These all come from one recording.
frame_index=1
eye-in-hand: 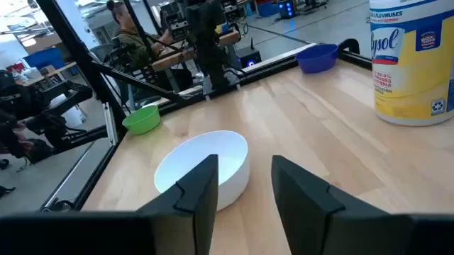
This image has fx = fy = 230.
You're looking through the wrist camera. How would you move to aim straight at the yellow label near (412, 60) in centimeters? Right 23.9 centimeters, up 3.3 centimeters
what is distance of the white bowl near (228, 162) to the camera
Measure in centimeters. 40.7 centimeters
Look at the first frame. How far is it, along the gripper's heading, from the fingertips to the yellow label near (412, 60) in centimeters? 22.3 centimeters
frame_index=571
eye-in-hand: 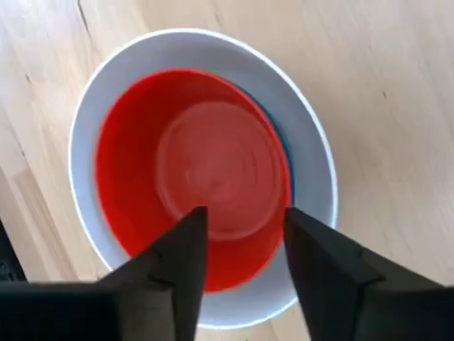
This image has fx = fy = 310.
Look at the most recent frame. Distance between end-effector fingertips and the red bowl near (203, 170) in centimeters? 8.8 centimeters
